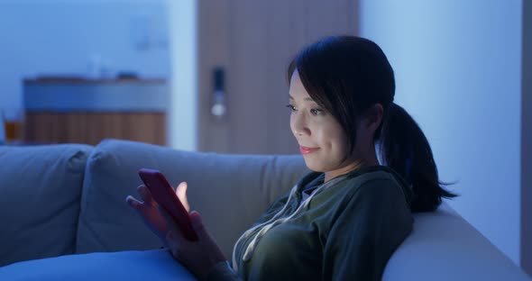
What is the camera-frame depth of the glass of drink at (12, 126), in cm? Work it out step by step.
Edge pixels: (3, 110), (3, 142)
True size parallel to the image plane ≈ 23.7 cm
Size in the image = 142 − 110 = 32 px
Focal length ≈ 550 px
Distance = focal length × true size ÷ size in the image = 550 × 23.7 ÷ 32 = 407.3 cm
